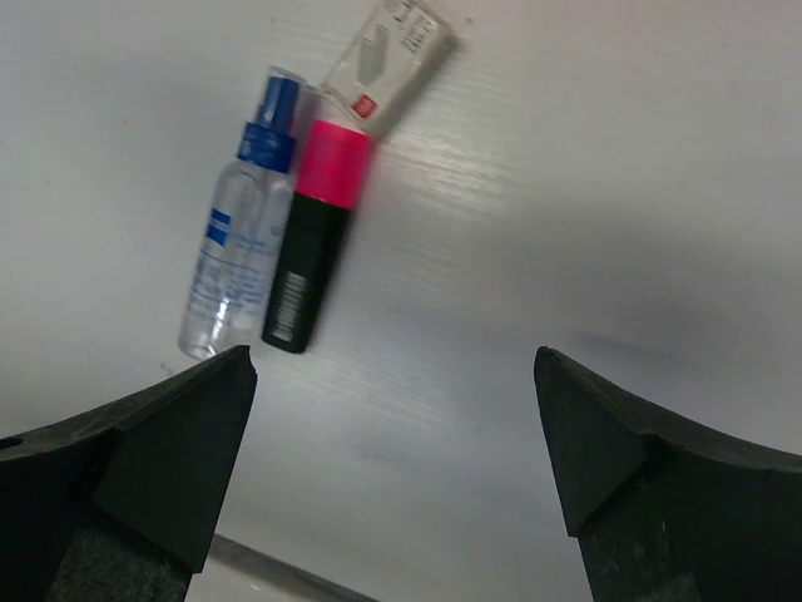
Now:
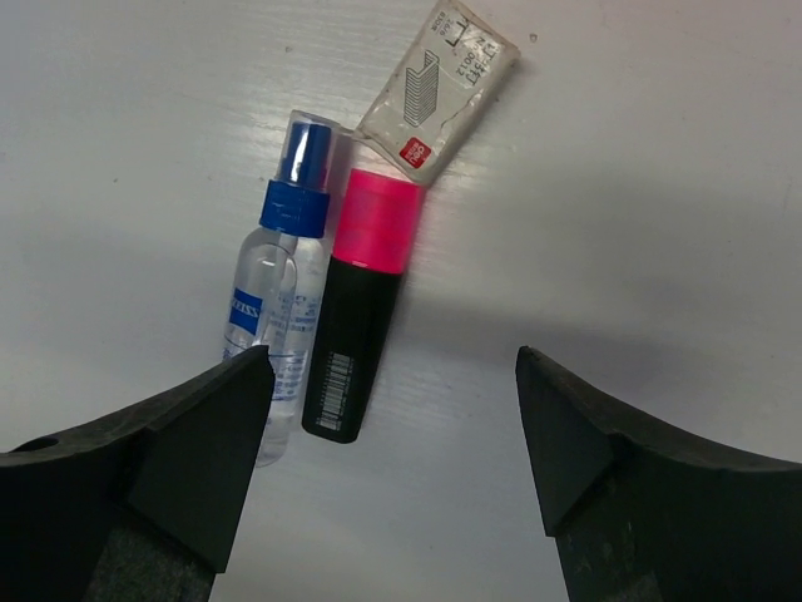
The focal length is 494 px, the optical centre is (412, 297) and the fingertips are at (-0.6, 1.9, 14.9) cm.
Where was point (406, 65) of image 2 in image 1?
[362, 35]
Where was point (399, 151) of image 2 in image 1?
[352, 105]
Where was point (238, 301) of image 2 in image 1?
[214, 219]
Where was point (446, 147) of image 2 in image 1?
[390, 104]
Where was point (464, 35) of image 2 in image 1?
[408, 14]
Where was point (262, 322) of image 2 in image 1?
[233, 244]
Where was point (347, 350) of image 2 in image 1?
[302, 271]
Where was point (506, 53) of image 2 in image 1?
[441, 30]
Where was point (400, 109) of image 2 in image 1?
[355, 71]
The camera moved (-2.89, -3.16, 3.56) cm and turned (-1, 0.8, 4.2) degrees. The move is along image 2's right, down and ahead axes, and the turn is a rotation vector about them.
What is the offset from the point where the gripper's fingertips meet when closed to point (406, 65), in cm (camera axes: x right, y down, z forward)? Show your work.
Same point in image 1: (362, 35)
Lens distortion: small
Without the rotation = (362, 35) rotated by (1, -0.8, -4.2) degrees = (335, 28)
Parallax in x = 335 − 406 = -71 px
Pixels from centre = 335 − 412 = -77 px
Depth = (focal length × move right − pixels from centre × move ahead) / parallax = (494 × (-2.89) − (-77) × 3.56) / (-71) = (-1427.66 − (-274.12)) / (-71) = -1153.54 / (-71) = 16.2 cm
Right of the camera = (x − centre x) × depth / focal length = (406 − 412) × 16.2 / 494 = -0.2 cm
Down from the camera = (y − centre y) × depth / focal length = (65 − 297) × 16.2 / 494 = -7.6 cm
Offset = (right, down, depth) − fingertips = (-0.2, -7.6, 16.2) − (-0.6, 1.9, 14.9) = (0.4, -9.5, 1.3) cm
Would closing now pinch that exact spot? no
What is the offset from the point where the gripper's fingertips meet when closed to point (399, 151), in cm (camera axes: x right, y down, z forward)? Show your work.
Same point in image 1: (352, 105)
Lens distortion: small
Without the rotation = (352, 105) rotated by (1, -0.8, -4.2) degrees = (330, 100)
Parallax in x = 330 − 399 = -69 px
Pixels from centre = 330 − 412 = -82 px
Depth = (focal length × move right − pixels from centre × move ahead) / parallax = (494 × (-2.89) − (-82) × 3.56) / (-69) = (-1427.66 − (-291.92)) / (-69) = -1135.74 / (-69) = 16.5 cm
Right of the camera = (x − centre x) × depth / focal length = (399 − 412) × 16.5 / 494 = -0.4 cm
Down from the camera = (y − centre y) × depth / focal length = (151 − 297) × 16.5 / 494 = -4.9 cm
Offset = (right, down, depth) − fingertips = (-0.4, -4.9, 16.5) − (-0.6, 1.9, 14.9) = (0.2, -6.8, 1.6) cm
Would closing now pinch that exact spot? no
